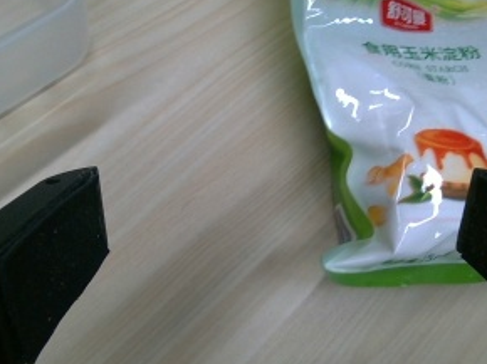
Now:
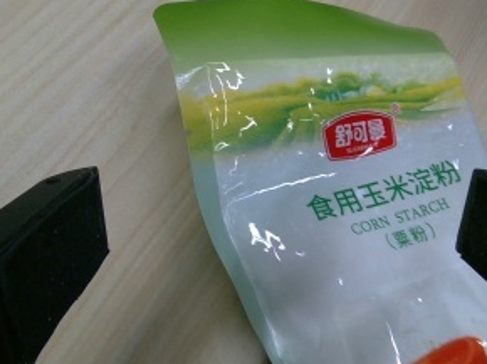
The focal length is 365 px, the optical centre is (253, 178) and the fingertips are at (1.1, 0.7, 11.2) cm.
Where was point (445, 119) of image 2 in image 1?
[473, 23]
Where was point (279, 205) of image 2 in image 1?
[343, 38]
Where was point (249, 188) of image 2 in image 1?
[324, 20]
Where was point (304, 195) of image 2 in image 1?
[361, 39]
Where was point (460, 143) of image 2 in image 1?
[483, 38]
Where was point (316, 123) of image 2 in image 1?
out of view
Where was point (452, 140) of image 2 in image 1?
[477, 35]
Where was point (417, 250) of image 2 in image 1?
[439, 86]
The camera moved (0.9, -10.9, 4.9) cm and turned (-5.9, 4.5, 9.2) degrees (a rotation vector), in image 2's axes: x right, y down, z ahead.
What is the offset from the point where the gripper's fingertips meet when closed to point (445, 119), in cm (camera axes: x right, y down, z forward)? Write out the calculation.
In image 1: (473, 23)
Lens distortion: small
With the camera's turn undone = (473, 23) rotated by (5.9, -4.5, -9.2) degrees = (416, -48)
Shift in y = -48 - 119 = -167 px
Pixels from centre = -48 - 178 = -226 px
Depth = (focal length × move down - pixels from centre × move ahead) / shift = (365 × (-10.9) - (-226) × 4.9) / (-167) = (-3978.5 - (-1107.4)) / (-167) = -2871.1 / (-167) = 17.2 cm
Right of the camera = (x - centre x) × depth / focal length = (445 - 253) × 17.2 / 365 = 9.0 cm
Down from the camera = (y - centre y) × depth / focal length = (119 - 178) × 17.2 / 365 = -2.8 cm
Offset = (right, down, depth) - fingertips = (9.0, -2.8, 17.2) - (1.1, 0.7, 11.2) = (7.9, -3.5, 6.0) cm
Would the fingertips close on that exact spot? no
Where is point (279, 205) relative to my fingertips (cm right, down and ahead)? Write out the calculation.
In image 1: (343, 38)
Lens distortion: small
With the camera's turn undone = (343, 38) rotated by (5.9, -4.5, -9.2) degrees = (290, -16)
Shift in y = -16 - 205 = -221 px
Pixels from centre = -16 - 178 = -194 px
Depth = (focal length × move down - pixels from centre × move ahead) / shift = (365 × (-10.9) - (-194) × 4.9) / (-221) = (-3978.5 - (-950.6)) / (-221) = -3027.9 / (-221) = 13.7 cm
Right of the camera = (x - centre x) × depth / focal length = (279 - 253) × 13.7 / 365 = 1.0 cm
Down from the camera = (y - centre y) × depth / focal length = (205 - 178) × 13.7 / 365 = 1.0 cm
Offset = (right, down, depth) - fingertips = (1.0, 1.0, 13.7) - (1.1, 0.7, 11.2) = (-0.1, 0.3, 2.5) cm
Would the fingertips close on that exact spot? no
